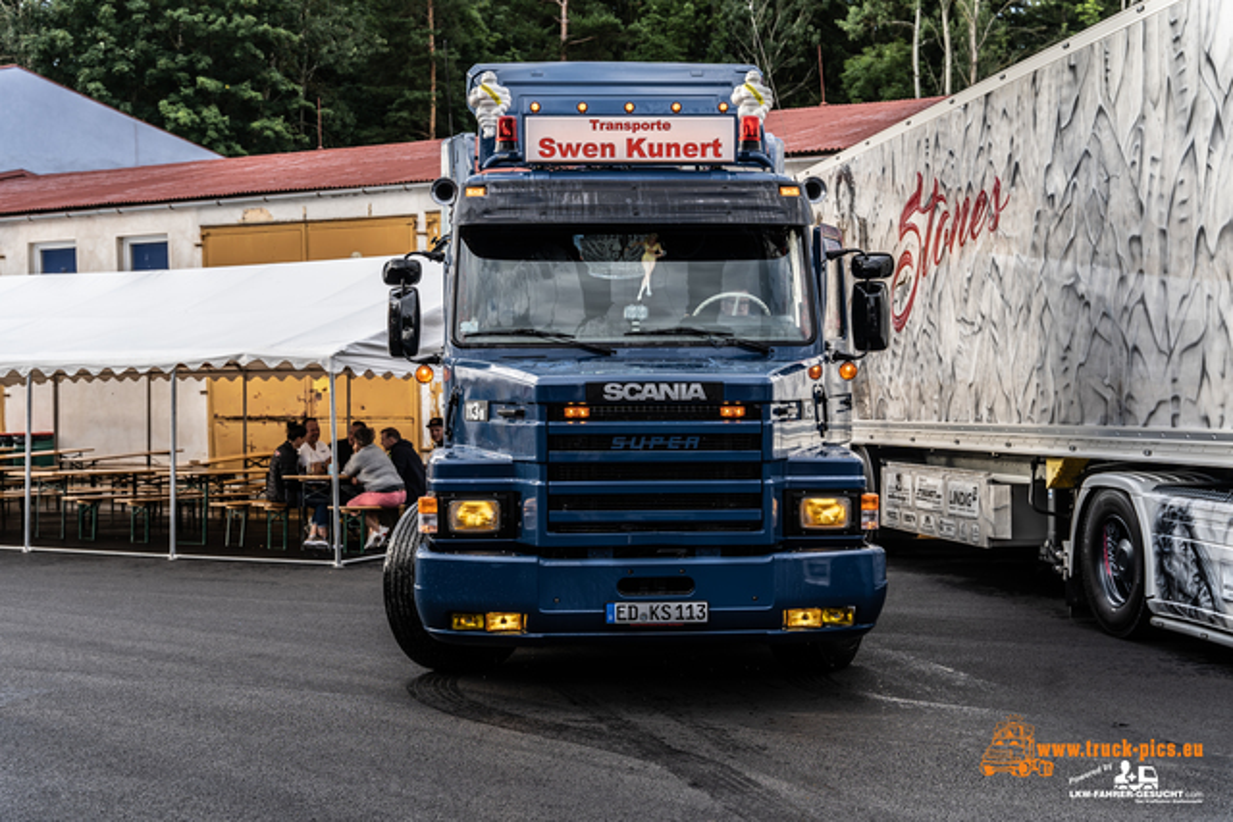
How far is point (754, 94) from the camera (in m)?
8.656
